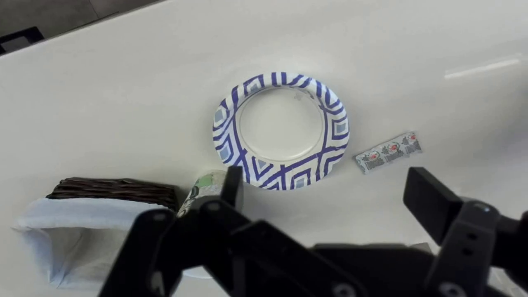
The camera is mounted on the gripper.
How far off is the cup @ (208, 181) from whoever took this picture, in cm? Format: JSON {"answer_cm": 37.9}
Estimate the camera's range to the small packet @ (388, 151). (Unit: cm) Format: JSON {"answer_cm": 37.0}
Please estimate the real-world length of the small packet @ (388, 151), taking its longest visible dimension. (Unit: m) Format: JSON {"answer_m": 0.076}
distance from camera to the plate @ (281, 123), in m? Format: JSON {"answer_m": 0.357}
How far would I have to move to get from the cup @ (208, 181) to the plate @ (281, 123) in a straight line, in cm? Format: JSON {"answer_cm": 11.6}
